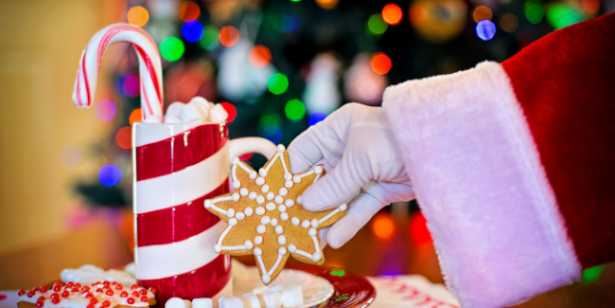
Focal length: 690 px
I need to know if the red and white striped mug is closer than 63 centimeters to the camera. Yes or no? -> yes
Could you estimate how far the white glove is from the camera? -> 43.2 centimeters
Is the candy cane nearer to the point the photo was taken from than the spot at <588, 255>? Yes or no? -> no
